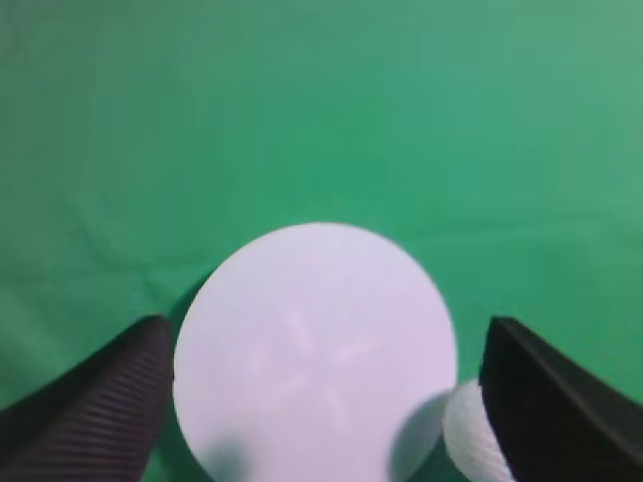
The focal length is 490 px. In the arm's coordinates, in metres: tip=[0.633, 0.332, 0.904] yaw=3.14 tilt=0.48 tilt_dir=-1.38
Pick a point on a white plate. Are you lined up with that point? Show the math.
White plate: pixel (313, 351)
Going straight down, the gripper lands at: (347, 320)
Error right in the image ≈ -0.014 m
Error up in the image ≈ -0.012 m
Image right, in the arm's axes = (cos(yaw), sin(yaw)) = (cos(3.14), sin(3.14)) = (-1.000, 0.002)
Image up, in the arm's axes = (-sin(yaw), cos(yaw)) = (-0.002, -1.000)
Move = error right × image right + error up × image up = -0.014 × (-1.000, 0.002) + (-0.012) × (-0.002, -1.000) = (0.014, 0.012) m
Target = tip + move = (0.633, 0.332) + (0.014, 0.012) = (0.647, 0.344) m
Length of the move = √(0.014² + 0.012²) = 0.018 m
Lined up (within 0.02 m)? 0.018 < 0.02, so yes
